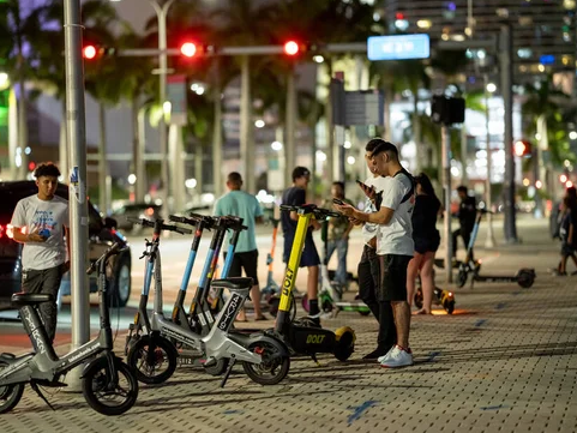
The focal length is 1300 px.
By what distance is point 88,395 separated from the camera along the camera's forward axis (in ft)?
29.4

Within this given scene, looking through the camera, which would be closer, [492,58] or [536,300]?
[536,300]

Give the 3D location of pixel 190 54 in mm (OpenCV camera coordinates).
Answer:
(-2435, -4009, 32090)

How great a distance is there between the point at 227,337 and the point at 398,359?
1.65 m

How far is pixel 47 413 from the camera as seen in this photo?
9.33m

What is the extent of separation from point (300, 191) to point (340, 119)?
15.2ft

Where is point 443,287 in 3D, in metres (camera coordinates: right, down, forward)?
(2.52, 1.15, 21.17)

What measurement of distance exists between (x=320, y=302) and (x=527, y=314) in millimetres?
2550

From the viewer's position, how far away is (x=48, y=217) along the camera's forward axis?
36.6ft

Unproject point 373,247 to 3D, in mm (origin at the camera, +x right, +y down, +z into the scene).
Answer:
(788, 289, 12025)

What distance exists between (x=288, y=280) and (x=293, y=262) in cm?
16

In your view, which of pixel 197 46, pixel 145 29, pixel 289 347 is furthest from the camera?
pixel 145 29

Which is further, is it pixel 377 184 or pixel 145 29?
pixel 145 29

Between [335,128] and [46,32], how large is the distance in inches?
1907

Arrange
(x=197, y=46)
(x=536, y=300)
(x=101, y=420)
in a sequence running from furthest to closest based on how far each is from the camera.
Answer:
(x=197, y=46) → (x=536, y=300) → (x=101, y=420)

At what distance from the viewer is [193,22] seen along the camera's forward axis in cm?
7443

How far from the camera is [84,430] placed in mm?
8661

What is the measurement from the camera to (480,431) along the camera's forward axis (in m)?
8.29

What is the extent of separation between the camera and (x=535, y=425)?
8452mm

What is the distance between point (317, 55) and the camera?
231 feet

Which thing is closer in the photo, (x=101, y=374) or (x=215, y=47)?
(x=101, y=374)

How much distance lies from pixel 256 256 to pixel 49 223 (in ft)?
14.8

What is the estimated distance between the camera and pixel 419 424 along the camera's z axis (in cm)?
857
